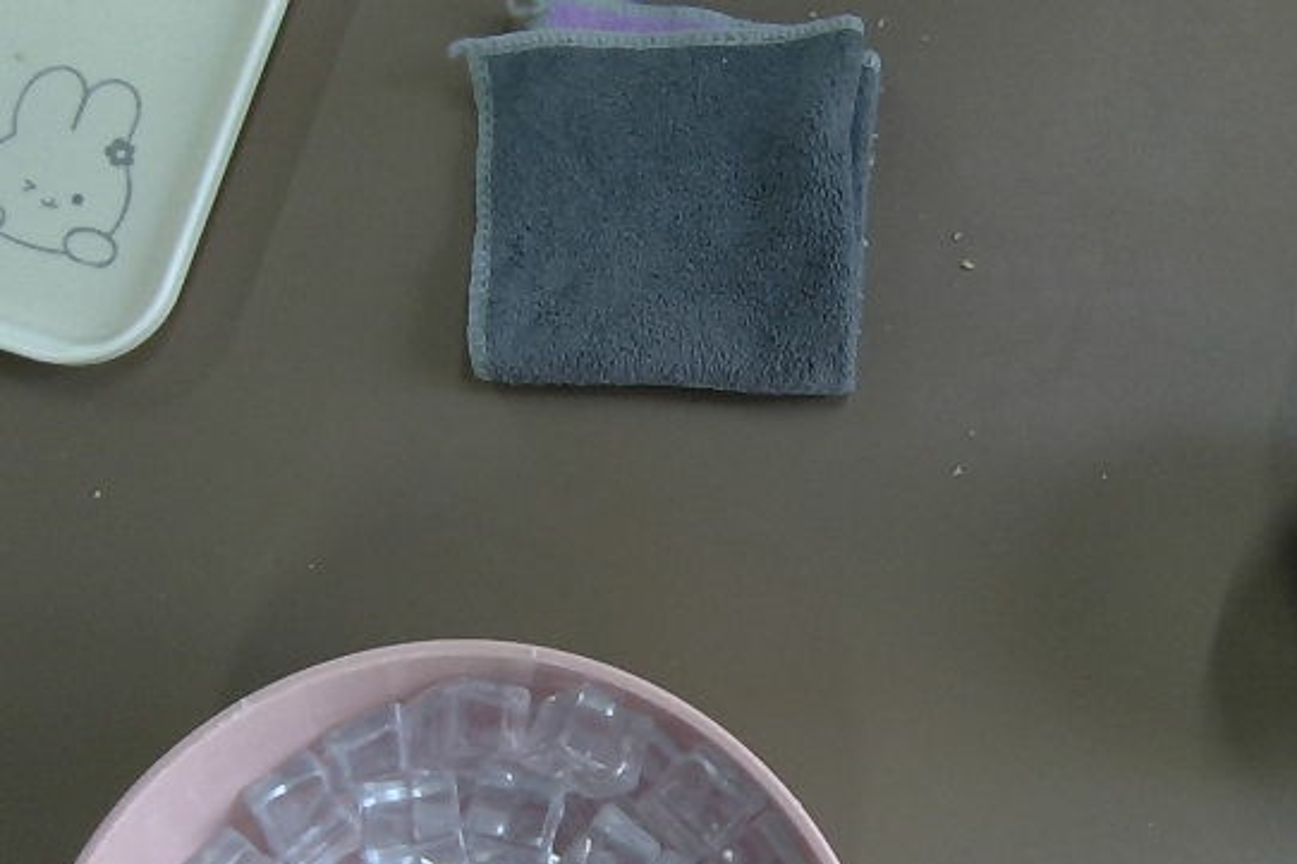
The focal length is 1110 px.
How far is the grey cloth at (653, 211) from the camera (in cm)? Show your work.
Real size ≈ 12.5 cm
Edge pixels: (477, 217), (865, 205)
Apparent size = sqrt((865 - 477)^2 + (217 - 205)^2) = 388 px
Distance from the camera = focal length * real size / apparent size = 1110 * 12.5 / 388 = 35.8 cm
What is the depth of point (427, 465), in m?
0.36
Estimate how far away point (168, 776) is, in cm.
25.7
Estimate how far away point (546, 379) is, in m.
0.35
